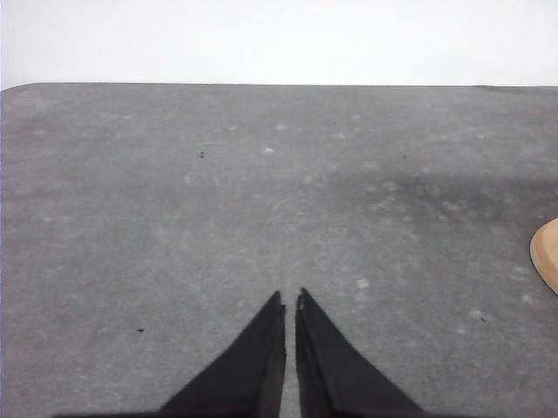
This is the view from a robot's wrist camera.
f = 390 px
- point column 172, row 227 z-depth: 343 millimetres
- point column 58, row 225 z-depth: 342 millimetres
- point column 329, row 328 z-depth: 100 millimetres
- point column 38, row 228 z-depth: 338 millimetres
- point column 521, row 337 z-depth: 253 millimetres
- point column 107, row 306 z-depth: 267 millimetres
